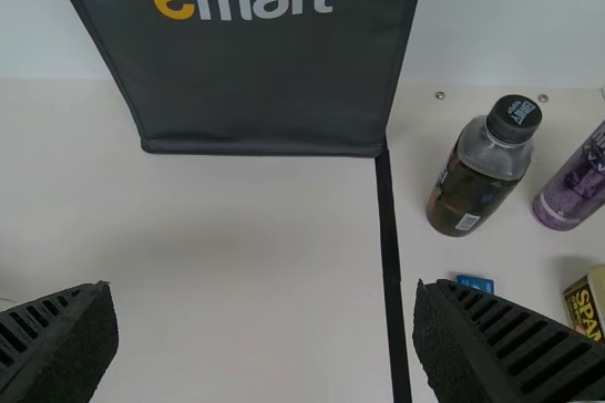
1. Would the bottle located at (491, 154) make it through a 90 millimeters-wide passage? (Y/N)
Y
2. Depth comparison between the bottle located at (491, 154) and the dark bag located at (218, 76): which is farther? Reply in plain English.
In this photo, of the bottle located at (491, 154) and the dark bag located at (218, 76), the more distant one is the dark bag.
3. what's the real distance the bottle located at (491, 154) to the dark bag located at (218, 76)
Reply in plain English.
The straight-line distance between the bottle located at (491, 154) and the dark bag located at (218, 76) is 0.274 meters.
